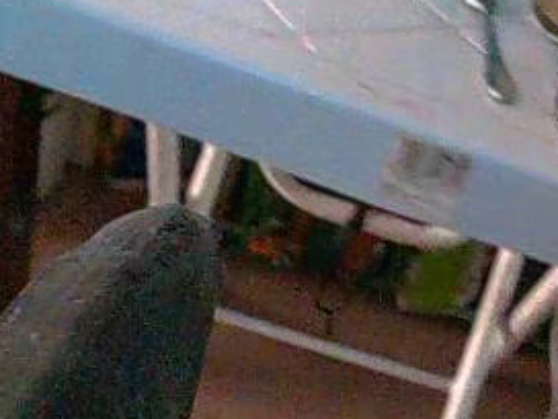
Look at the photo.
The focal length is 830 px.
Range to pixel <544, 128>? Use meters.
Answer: About 0.358 meters from the camera.
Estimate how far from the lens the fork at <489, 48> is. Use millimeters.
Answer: Roughly 413 millimeters.
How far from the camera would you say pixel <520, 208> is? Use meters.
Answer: It's 0.332 meters away.
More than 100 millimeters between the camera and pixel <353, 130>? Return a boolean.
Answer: true
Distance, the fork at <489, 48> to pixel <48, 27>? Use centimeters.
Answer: The distance is about 20.9 centimeters.
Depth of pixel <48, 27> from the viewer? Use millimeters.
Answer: Maybe 344 millimeters.
